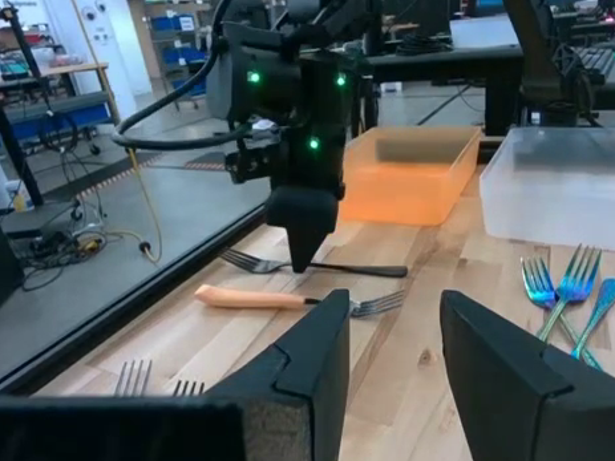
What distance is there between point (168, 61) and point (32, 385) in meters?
5.92

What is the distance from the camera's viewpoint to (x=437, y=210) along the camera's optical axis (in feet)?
1.63

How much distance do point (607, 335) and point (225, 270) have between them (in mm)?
372

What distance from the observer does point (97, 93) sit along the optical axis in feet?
15.55

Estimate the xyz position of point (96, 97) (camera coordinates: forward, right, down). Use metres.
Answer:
(4.652, -2.136, -1.358)

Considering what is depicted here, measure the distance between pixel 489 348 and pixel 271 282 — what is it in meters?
0.39

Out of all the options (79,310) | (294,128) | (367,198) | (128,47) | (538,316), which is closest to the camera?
(538,316)

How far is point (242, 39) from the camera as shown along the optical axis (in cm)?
34.7

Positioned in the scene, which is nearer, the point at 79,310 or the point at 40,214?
the point at 79,310

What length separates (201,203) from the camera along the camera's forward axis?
3.36 metres

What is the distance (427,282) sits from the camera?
0.40m

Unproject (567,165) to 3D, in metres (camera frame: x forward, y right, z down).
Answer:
(0.588, 0.381, -0.096)

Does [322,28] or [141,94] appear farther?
[141,94]

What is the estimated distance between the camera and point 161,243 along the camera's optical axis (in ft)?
9.15

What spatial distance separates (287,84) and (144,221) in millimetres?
3060

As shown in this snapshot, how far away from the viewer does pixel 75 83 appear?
16.036 feet

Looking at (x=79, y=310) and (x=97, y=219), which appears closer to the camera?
(x=79, y=310)

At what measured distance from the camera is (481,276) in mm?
398

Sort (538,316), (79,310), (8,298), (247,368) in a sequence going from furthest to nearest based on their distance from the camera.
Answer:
(8,298) → (79,310) → (538,316) → (247,368)

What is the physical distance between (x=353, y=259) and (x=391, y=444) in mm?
234

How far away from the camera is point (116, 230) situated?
310.2 centimetres

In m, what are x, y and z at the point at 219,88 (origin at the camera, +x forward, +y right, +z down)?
(0.364, -0.071, -0.117)

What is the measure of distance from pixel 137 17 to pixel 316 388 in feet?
20.79
